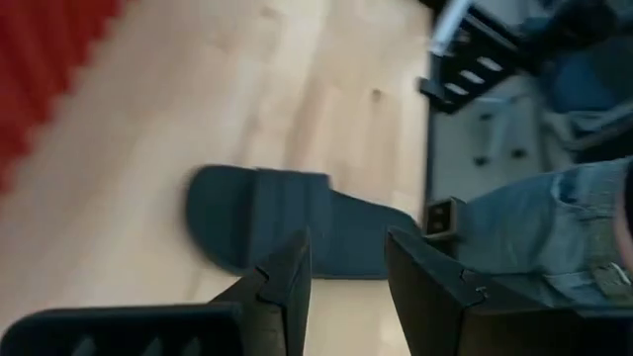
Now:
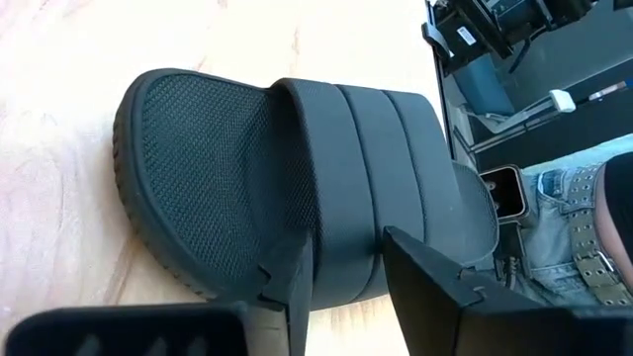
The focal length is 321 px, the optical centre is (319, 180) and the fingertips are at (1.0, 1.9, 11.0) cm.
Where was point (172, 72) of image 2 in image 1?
[213, 166]
